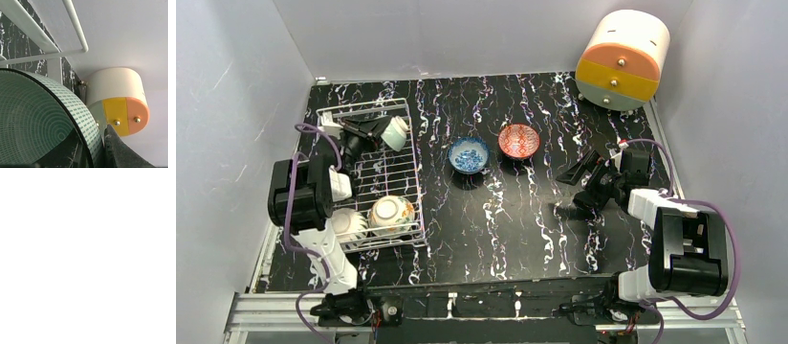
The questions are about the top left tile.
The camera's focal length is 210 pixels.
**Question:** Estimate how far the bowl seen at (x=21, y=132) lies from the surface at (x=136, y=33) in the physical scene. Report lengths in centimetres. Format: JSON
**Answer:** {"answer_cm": 50.1}

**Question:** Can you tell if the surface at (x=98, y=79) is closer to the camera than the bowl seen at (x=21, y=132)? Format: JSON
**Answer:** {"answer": false}

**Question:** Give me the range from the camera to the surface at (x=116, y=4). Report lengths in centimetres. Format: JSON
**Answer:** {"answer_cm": 49.1}

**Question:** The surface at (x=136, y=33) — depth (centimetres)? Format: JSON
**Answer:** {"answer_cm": 59.7}

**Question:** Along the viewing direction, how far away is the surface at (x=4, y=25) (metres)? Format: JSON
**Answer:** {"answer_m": 0.337}

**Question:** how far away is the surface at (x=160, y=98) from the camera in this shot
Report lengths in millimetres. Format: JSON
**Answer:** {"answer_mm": 977}

